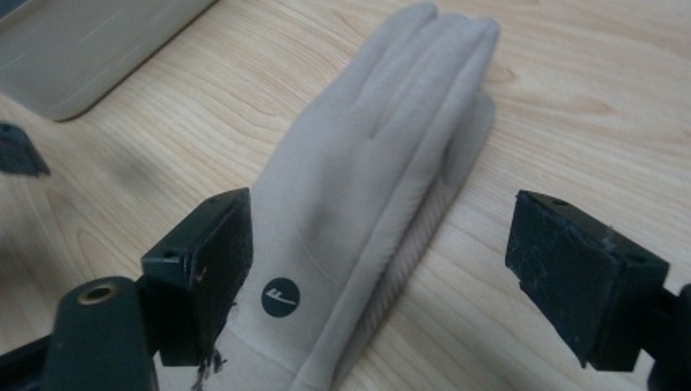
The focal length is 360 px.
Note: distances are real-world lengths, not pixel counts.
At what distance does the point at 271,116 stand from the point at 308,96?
0.088 ft

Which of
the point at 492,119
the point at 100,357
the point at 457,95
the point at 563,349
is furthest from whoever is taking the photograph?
the point at 492,119

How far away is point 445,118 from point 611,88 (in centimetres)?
9.9

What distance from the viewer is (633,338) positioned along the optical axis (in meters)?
0.067

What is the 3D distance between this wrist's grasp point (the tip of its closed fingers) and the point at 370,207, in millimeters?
43

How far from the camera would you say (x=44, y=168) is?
0.162m

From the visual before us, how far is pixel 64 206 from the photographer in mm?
228

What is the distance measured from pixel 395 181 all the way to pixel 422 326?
63mm

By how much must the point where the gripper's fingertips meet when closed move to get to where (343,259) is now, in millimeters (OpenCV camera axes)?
(-10, 21, 38)

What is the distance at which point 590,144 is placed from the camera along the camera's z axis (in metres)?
0.171

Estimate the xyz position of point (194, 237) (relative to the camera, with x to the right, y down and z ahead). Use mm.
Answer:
(-30, 9, 72)

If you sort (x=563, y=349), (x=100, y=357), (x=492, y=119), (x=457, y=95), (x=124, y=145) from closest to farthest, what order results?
1. (x=100, y=357)
2. (x=563, y=349)
3. (x=457, y=95)
4. (x=492, y=119)
5. (x=124, y=145)

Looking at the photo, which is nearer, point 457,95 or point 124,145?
point 457,95

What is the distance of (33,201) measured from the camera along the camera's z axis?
23.6 cm

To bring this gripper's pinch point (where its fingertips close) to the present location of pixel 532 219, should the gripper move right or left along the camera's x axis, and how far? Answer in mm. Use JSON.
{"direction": "right", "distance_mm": 38}

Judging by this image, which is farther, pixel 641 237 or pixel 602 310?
pixel 641 237

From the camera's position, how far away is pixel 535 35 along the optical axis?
211 mm

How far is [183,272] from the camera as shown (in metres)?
0.065

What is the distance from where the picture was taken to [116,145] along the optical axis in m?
0.245

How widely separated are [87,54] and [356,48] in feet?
0.622

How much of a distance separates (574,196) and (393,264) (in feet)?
0.289

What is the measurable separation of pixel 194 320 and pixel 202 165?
16.7 centimetres

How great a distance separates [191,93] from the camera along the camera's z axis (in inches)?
9.98

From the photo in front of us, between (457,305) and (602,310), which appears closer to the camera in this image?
(602,310)

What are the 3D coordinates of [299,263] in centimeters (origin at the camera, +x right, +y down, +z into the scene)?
(-1.9, 2.8, 14.5)

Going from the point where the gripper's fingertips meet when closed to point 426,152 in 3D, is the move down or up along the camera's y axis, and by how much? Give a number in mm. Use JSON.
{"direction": "up", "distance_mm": 25}

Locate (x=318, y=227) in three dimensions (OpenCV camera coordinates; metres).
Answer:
(-0.011, 0.014, 0.150)
